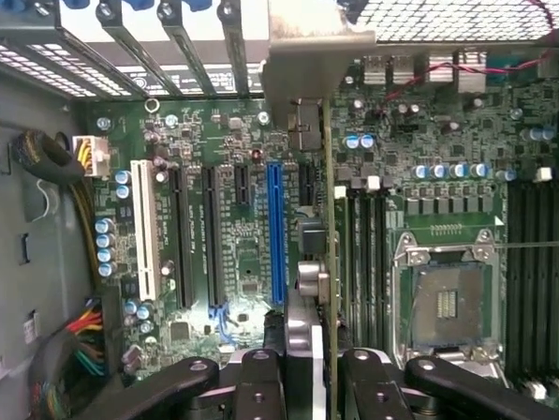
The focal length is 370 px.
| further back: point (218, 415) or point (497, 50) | Point (497, 50) |
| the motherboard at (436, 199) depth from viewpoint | 245 mm |
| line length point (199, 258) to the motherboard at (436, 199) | 162 mm |
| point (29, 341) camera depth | 179 mm |
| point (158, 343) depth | 244 mm |
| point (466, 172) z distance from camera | 241 mm |
